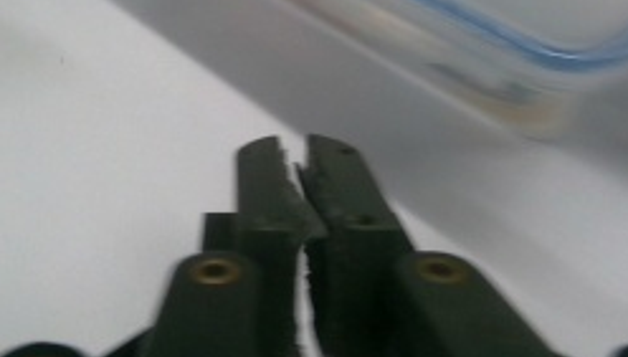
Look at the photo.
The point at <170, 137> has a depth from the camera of 186 mm.
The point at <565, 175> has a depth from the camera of 174 mm.
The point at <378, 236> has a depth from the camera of 79 mm.
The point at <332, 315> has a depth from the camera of 79 mm.
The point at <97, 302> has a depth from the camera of 159 mm.
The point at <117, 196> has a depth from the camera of 175 mm.
